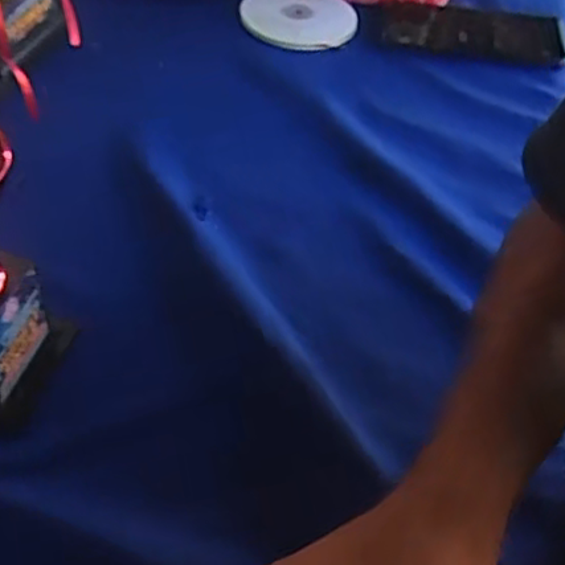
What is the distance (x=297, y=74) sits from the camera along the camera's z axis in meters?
0.704

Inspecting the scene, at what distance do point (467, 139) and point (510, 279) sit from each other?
27.3cm

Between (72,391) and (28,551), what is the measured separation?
97 millimetres

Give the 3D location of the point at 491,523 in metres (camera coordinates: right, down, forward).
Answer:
(0.076, 0.088, 0.292)

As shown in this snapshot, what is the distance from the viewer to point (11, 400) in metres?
0.441

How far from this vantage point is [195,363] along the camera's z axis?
48.1 cm

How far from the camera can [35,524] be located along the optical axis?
15.61 inches

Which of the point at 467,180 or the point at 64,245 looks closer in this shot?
the point at 64,245

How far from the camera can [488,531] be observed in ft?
0.947

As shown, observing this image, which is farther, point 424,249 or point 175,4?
point 175,4

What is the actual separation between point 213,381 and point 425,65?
0.373 m

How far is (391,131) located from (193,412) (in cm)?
30.6

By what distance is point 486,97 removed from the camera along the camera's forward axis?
0.681 metres

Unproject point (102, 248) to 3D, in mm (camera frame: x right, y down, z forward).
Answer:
(-118, -22, 522)

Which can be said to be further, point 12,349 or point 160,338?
point 160,338

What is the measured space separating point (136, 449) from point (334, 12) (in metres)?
0.485

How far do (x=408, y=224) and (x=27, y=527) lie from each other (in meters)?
0.328

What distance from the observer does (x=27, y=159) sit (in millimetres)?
569

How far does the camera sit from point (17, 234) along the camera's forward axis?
0.505 meters

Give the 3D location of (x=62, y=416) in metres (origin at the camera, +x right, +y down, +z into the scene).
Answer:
(-0.125, 0.076, 0.445)

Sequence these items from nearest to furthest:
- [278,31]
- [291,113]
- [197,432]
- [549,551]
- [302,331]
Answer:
[549,551] → [197,432] → [302,331] → [291,113] → [278,31]

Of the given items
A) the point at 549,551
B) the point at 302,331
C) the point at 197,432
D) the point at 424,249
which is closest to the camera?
the point at 549,551

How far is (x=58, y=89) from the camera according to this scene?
2.087ft
